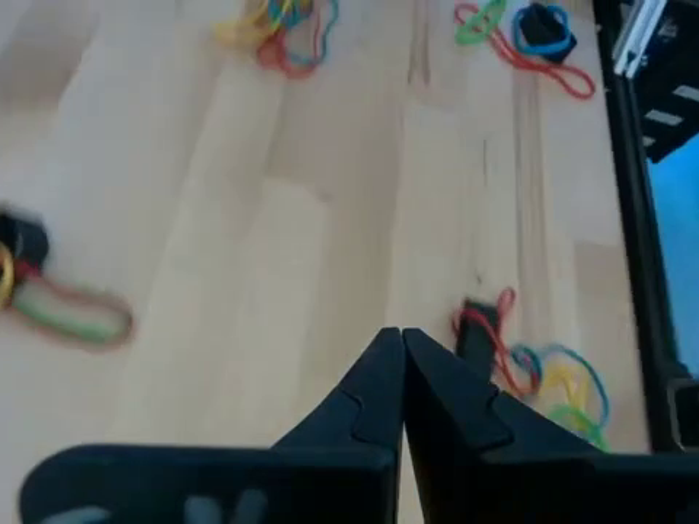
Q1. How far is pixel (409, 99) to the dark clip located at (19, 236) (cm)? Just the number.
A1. 28.5

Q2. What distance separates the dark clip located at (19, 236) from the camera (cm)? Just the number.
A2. 24.8

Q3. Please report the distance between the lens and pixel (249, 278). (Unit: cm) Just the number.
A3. 29.0

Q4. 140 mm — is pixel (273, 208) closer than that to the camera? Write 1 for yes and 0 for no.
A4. 0

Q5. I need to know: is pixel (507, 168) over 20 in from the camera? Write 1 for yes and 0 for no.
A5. 0

